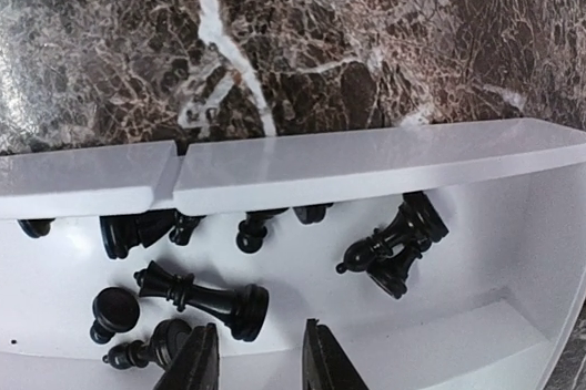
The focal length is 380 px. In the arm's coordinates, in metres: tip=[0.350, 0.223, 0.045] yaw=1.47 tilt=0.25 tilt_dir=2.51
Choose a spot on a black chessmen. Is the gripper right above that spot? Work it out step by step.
Black chessmen: pixel (241, 309)
Going straight down, the gripper lands at: (256, 316)
Offset right in the image ≈ -0.004 m
Offset up in the image ≈ 0.002 m
Image right, in the arm's axes = (cos(yaw), sin(yaw)) = (cos(1.47), sin(1.47)) = (0.101, 0.995)
Image up, in the arm's axes = (-sin(yaw), cos(yaw)) = (-0.995, 0.101)
Move = offset right × image right + offset up × image up = -0.004 × (0.101, 0.995) + 0.002 × (-0.995, 0.101) = (-0.002, -0.004) m
Goal = tip + move = (0.350, 0.223) + (-0.002, -0.004) = (0.348, 0.219) m
Length of the move = √((-0.002)² + (-0.004)²) = 0.004 m
Lined up (within 0.02 m)? 0.004 < 0.02, so yes
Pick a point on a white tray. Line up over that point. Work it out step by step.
White tray: pixel (522, 190)
Going straight down, the gripper lands at: (256, 316)
Offset right in the image ≈ 0.107 m
Offset up in the image ≈ 0.027 m
Image right, in the arm's axes = (cos(yaw), sin(yaw)) = (cos(1.47), sin(1.47)) = (0.101, 0.995)
Image up, in the arm's axes = (-sin(yaw), cos(yaw)) = (-0.995, 0.101)
Move = offset right × image right + offset up × image up = 0.107 × (0.101, 0.995) + 0.027 × (-0.995, 0.101) = (-0.016, 0.109) m
Goal = tip + move = (0.350, 0.223) + (-0.016, 0.109) = (0.334, 0.332) m
Length of the move = √((-0.016)² + 0.109²) = 0.110 m
Lined up before the move (within 0.02 m)? 0.110 ≥ 0.02, so no
